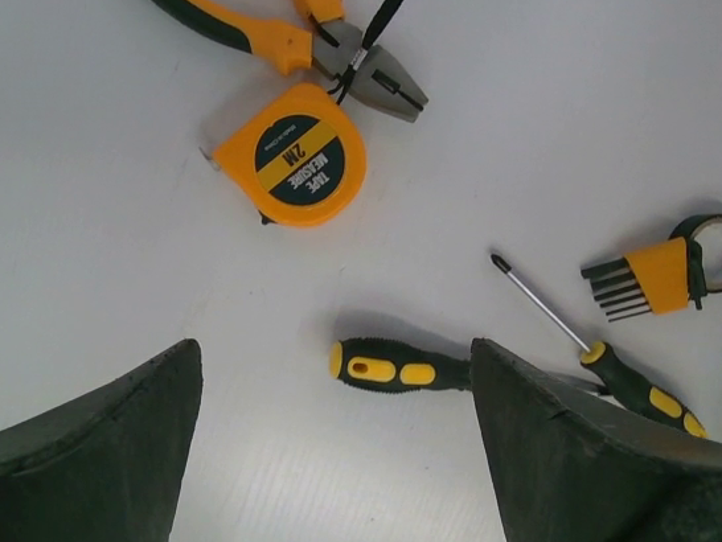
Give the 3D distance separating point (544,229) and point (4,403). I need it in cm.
~28 cm

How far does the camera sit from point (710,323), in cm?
The depth is 29 cm.

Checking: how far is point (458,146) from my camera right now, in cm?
It's about 26 cm away.

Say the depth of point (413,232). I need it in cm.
Close to 26 cm.

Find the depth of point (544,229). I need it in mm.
Roughly 272 mm.

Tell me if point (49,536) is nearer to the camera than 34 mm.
no

